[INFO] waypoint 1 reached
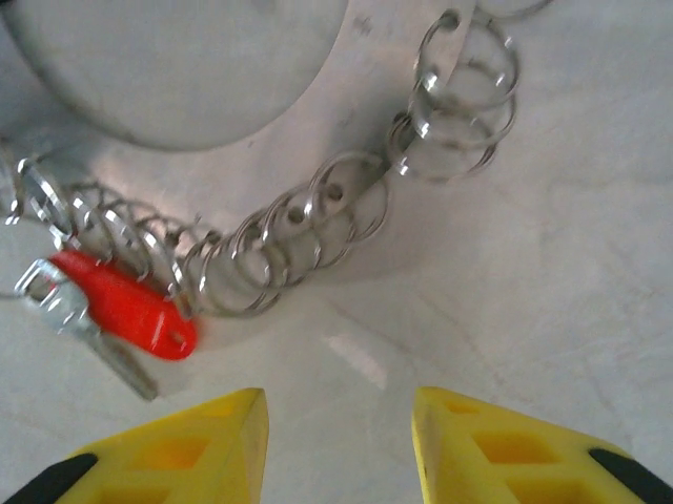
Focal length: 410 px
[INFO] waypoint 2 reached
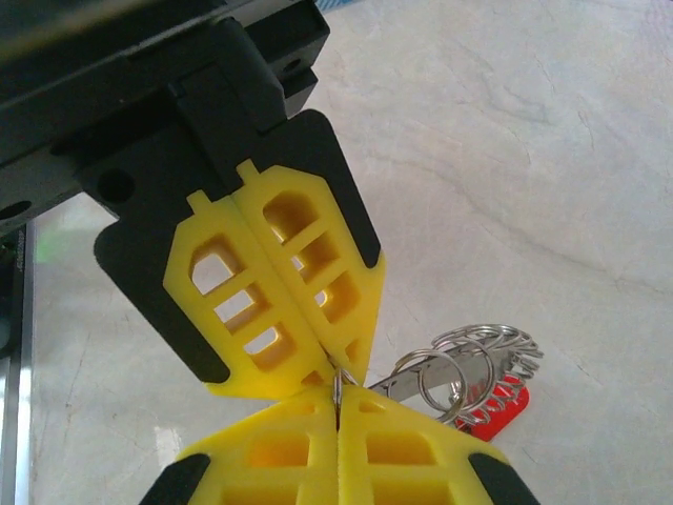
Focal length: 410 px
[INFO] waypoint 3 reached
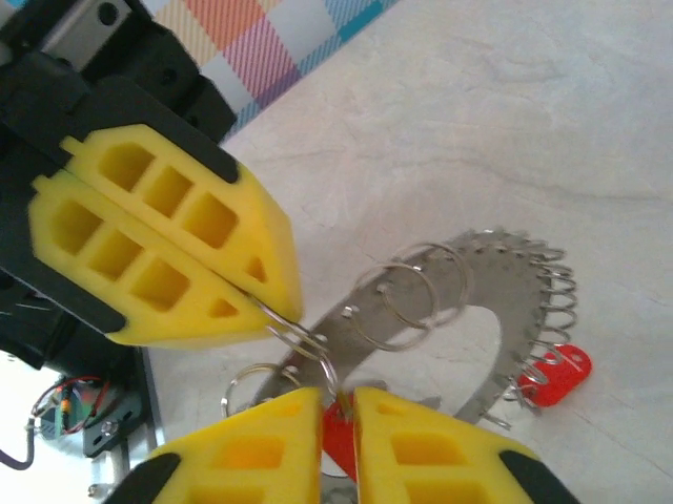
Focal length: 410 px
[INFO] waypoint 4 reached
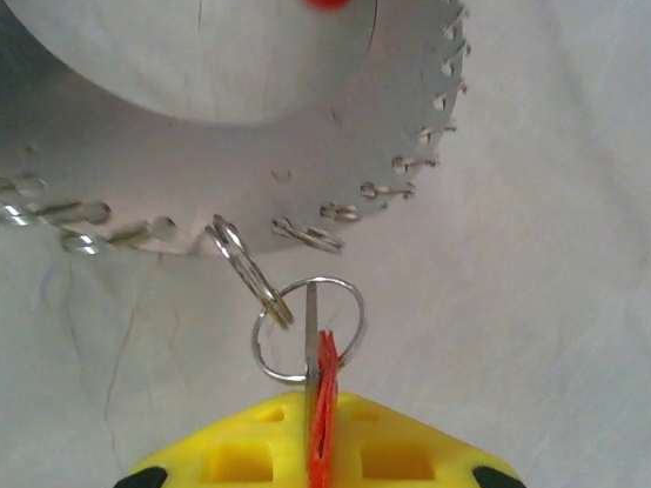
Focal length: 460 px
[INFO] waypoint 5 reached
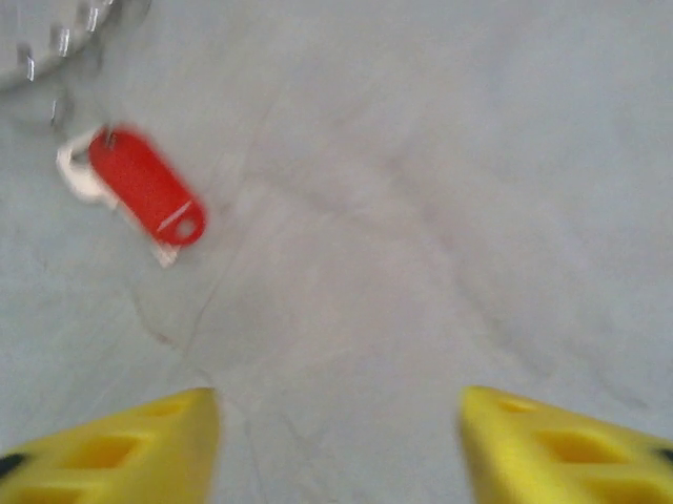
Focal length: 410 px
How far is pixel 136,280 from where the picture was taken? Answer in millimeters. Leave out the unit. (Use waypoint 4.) 124
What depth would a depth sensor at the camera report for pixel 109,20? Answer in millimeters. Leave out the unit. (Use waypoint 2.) 65
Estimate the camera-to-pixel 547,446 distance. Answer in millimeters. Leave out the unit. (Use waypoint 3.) 219
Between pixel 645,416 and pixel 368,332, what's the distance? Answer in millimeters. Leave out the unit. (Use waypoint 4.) 168
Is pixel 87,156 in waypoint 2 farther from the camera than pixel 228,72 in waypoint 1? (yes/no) no
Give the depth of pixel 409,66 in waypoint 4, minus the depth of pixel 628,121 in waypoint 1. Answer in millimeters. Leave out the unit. 59
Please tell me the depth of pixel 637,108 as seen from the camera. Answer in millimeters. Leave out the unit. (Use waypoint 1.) 91
